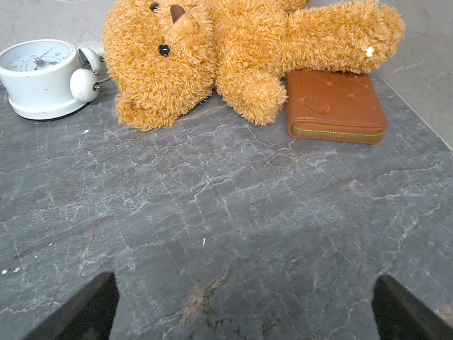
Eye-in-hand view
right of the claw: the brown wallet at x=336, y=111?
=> Yes
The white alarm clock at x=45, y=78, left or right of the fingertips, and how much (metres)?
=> left 0.202
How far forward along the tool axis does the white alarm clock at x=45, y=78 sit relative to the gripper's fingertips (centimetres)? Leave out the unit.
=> 19.0
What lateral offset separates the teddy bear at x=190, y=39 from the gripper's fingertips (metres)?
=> left 0.057
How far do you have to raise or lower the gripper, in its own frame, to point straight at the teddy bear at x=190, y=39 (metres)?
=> up 0.054
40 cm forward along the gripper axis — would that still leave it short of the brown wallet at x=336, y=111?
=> No
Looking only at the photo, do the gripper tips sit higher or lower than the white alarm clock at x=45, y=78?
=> Lower
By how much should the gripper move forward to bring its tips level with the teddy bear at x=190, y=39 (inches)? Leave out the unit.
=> 7.7
